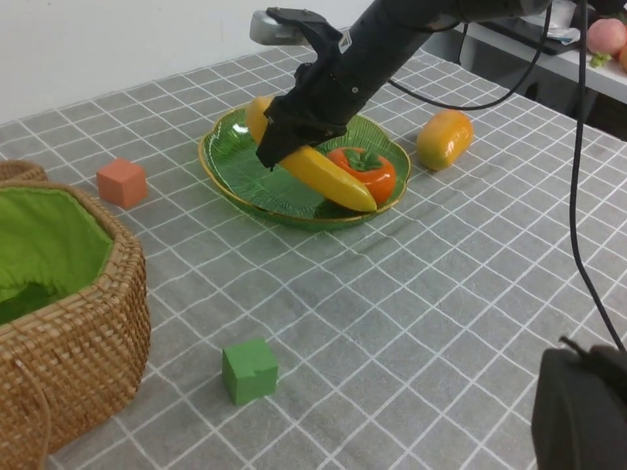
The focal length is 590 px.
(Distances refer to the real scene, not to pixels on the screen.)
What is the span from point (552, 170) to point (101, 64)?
635mm

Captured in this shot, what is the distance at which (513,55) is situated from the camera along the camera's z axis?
1257 mm

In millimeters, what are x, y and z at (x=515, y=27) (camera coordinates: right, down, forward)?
(417, -430, 1205)

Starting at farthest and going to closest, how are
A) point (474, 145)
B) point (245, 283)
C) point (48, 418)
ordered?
1. point (474, 145)
2. point (245, 283)
3. point (48, 418)

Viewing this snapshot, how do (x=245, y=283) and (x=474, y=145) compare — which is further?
(x=474, y=145)

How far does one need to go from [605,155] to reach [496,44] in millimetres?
480

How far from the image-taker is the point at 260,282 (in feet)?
1.914

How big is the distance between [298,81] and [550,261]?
0.344m

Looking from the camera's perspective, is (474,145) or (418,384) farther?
(474,145)

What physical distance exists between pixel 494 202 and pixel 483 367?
26.6 cm

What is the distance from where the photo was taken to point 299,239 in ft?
2.096

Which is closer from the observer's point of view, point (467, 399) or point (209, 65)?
point (467, 399)

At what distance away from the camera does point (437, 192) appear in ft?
2.408

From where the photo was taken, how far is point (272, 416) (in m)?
0.476

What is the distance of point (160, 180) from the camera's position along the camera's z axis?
0.694 m

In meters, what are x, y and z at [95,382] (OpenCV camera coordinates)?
(-0.153, 0.105, 0.428)

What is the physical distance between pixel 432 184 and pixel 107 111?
43.5 centimetres

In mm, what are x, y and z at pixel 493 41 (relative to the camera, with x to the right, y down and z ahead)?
(382, -412, 1242)

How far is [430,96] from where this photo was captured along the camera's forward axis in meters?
0.931

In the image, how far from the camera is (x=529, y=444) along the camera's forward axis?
0.474 metres

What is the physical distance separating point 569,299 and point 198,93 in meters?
0.570

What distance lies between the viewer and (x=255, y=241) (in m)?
0.628

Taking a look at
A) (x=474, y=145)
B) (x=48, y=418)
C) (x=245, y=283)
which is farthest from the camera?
(x=474, y=145)
